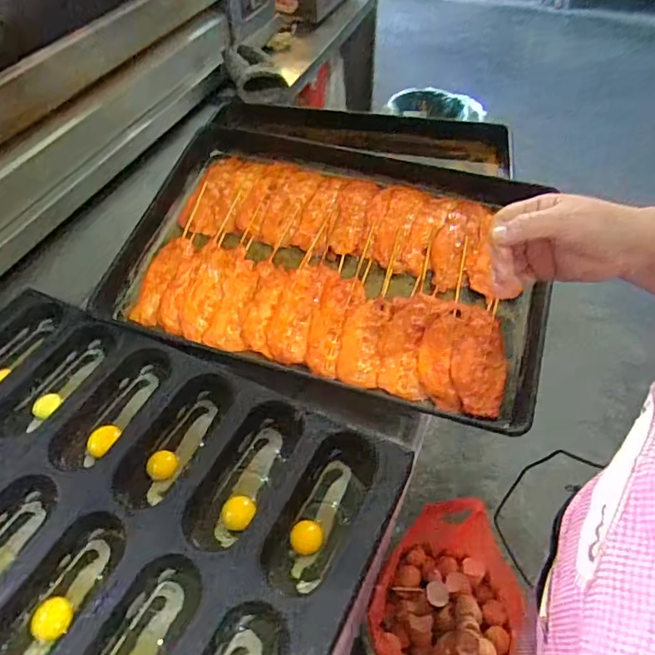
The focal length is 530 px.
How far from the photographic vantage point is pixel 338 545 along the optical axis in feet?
1.817

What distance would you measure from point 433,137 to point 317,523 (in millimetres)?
828

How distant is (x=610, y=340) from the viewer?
1.526 metres

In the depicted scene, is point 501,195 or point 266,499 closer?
point 266,499

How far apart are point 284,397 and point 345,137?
0.664 meters

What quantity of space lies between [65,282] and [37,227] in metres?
0.118

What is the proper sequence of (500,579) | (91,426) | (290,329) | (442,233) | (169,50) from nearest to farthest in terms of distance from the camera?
(91,426)
(290,329)
(442,233)
(500,579)
(169,50)

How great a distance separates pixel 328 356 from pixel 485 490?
88.0 centimetres

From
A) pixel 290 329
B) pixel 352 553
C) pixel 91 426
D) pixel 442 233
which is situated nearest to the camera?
pixel 352 553

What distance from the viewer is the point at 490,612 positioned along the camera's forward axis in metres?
0.943

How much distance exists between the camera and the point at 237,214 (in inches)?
33.36

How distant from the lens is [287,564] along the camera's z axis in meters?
0.544

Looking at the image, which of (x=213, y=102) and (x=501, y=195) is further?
(x=213, y=102)

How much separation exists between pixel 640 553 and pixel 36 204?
3.577ft

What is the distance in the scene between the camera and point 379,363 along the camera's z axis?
70.6cm

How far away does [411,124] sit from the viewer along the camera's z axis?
107.3 cm

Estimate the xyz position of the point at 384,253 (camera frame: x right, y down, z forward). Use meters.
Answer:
(0.086, -0.113, 0.798)

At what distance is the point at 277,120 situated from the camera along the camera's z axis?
3.557 feet

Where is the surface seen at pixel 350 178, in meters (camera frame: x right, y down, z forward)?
(0.038, -0.249, 0.881)

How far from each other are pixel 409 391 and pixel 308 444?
0.163 metres

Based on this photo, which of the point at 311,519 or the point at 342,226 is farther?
the point at 342,226

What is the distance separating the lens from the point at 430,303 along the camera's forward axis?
752 mm

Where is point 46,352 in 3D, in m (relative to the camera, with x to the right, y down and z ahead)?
(-0.377, 0.034, 0.707)
